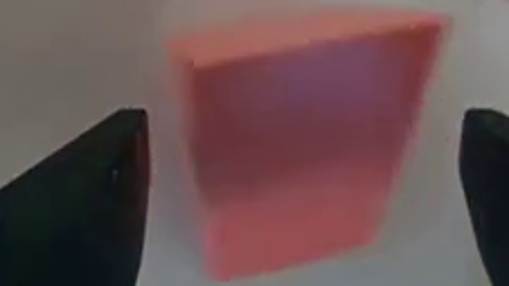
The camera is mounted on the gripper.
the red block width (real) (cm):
3.7
